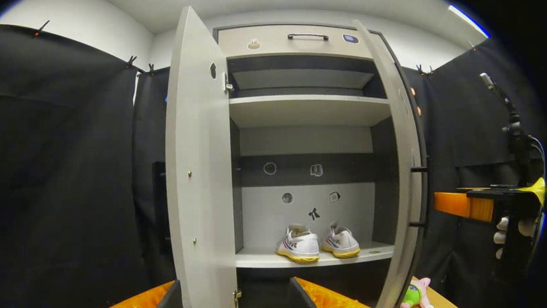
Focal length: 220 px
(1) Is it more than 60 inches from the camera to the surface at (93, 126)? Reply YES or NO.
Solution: NO.
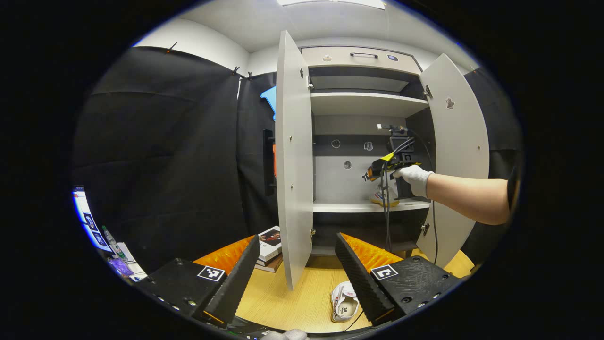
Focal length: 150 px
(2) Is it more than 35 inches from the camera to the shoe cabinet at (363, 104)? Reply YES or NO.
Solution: NO.
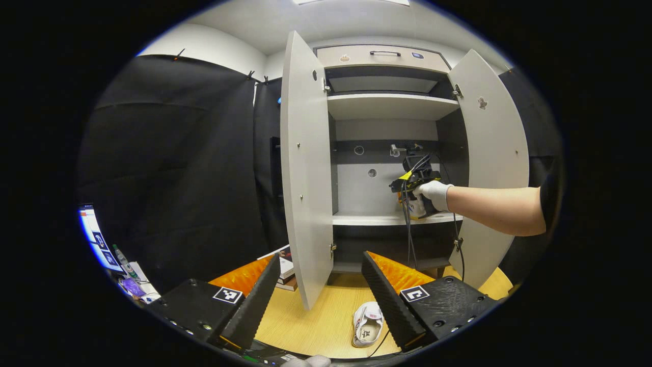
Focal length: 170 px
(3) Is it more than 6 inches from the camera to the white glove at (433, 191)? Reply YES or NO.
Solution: YES.
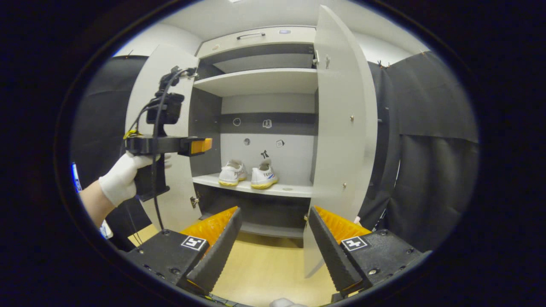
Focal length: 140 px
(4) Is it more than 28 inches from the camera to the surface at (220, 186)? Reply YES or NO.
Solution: NO.
